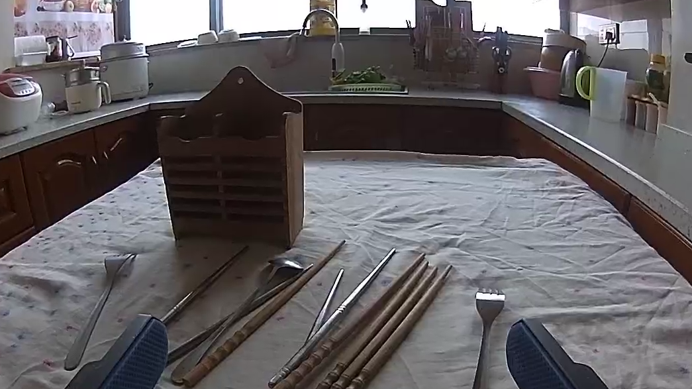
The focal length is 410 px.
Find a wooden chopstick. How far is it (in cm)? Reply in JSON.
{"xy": [206, 366], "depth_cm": 24.6}
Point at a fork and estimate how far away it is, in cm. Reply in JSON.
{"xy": [489, 300], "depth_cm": 29.5}
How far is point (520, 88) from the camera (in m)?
1.684
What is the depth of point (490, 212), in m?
0.497
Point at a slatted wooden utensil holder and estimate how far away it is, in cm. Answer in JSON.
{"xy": [232, 156], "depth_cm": 39.8}
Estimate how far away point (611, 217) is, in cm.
45.5
